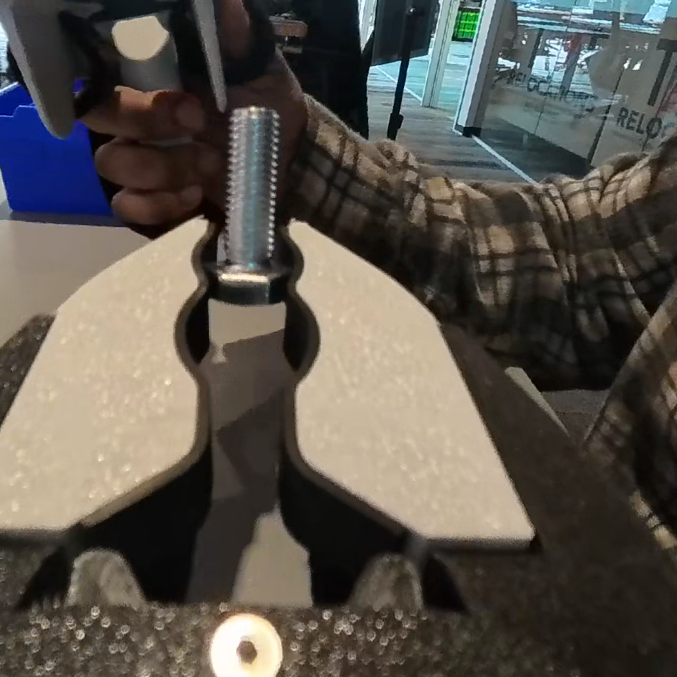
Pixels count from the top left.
Prompt: Find the depth of the bolt seen at [253, 180]. Answer in cm.
Response: 10.3 centimeters.

Prompt: Let me know the depth of pixel [390, 29]. Answer in cm.
Response: 163.7 centimeters.

Prompt: Checking: how far is pixel [489, 198] from my camera right now (cm)?
Response: 37.3 centimeters.

